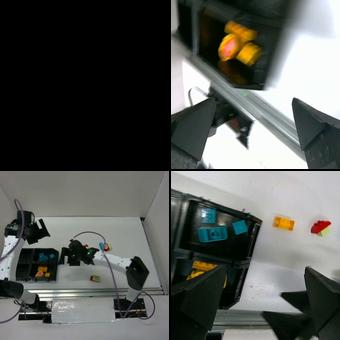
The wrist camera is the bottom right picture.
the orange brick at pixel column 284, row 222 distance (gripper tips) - 30 cm
